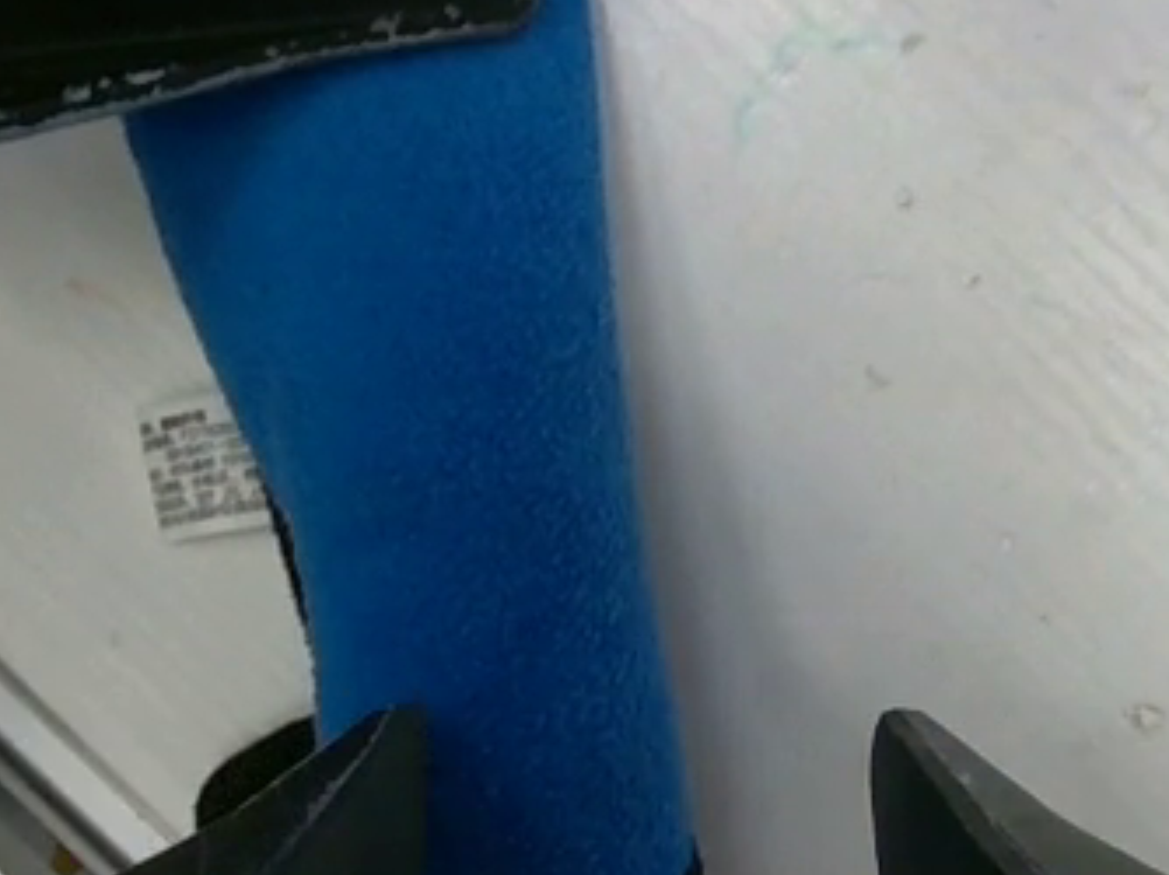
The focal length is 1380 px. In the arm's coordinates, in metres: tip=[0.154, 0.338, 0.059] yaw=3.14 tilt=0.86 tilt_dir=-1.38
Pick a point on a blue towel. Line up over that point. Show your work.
Blue towel: at (442, 414)
Where the gripper would land: (697, 709)
Error right in the image ≈ -0.027 m
Error up in the image ≈ 0.036 m
Image right, in the arm's axes = (cos(yaw), sin(yaw)) = (cos(3.14), sin(3.14)) = (-1.000, 0.002)
Image up, in the arm's axes = (-sin(yaw), cos(yaw)) = (-0.002, -1.000)
Move = error right * image right + error up * image up = -0.027 * (-1.000, 0.002) + 0.036 * (-0.002, -1.000) = (0.027, -0.036) m
Target = tip + move = (0.154, 0.338) + (0.027, -0.036) = (0.181, 0.302) m
Distance to move = sqrt(0.027^2 + (-0.036)^2) = 0.045 m
Lined up already (within 0.02 m)? 0.045 >= 0.02, so no
